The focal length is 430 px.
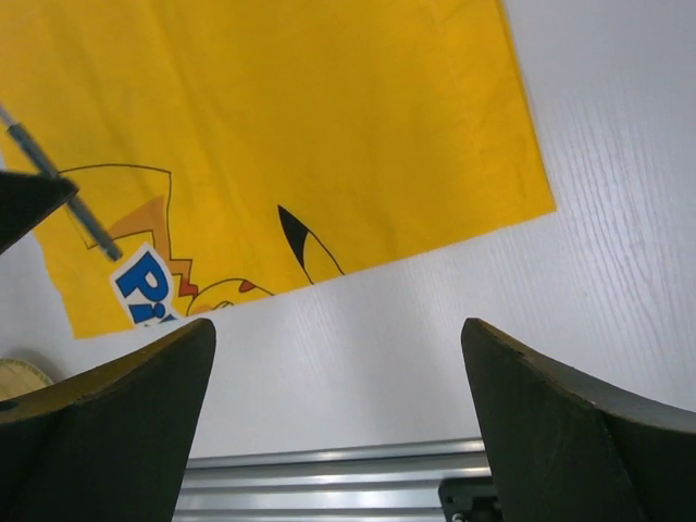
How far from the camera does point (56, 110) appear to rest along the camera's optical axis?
45.3 centimetres

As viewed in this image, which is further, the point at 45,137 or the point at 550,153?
the point at 45,137

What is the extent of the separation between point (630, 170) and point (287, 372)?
33.9cm

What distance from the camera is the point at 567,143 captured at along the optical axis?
11.91 inches

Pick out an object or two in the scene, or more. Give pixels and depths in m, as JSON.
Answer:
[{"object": "white dinner table", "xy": [435, 359], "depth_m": 0.373}]

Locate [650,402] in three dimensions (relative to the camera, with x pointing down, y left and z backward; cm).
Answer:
(2.5, -5.5, -7.6)

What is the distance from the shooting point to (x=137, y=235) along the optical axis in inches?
17.85

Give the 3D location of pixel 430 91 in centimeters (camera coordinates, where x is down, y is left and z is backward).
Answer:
(-13.2, -6.3, -32.4)

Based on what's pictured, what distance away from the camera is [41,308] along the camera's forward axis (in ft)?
1.760

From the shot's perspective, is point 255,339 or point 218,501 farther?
point 218,501

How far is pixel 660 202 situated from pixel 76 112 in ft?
1.765

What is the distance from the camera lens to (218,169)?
1.314ft

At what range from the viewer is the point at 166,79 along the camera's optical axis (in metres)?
0.398

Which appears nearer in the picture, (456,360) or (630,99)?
(630,99)

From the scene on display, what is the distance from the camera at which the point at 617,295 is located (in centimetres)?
31.3

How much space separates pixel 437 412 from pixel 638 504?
33.7 cm

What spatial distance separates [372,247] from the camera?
14.49 inches

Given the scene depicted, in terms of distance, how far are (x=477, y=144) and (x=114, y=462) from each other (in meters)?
0.307
